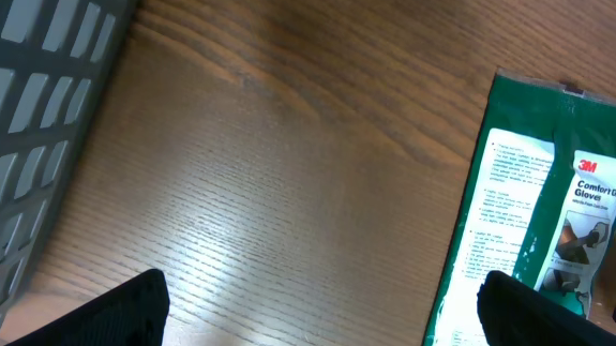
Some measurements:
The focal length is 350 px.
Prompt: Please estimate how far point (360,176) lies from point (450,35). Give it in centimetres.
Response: 12.3 centimetres

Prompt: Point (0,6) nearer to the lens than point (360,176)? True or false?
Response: True

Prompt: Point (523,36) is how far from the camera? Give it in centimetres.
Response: 25.5 centimetres

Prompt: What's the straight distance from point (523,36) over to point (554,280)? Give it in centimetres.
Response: 19.8 centimetres

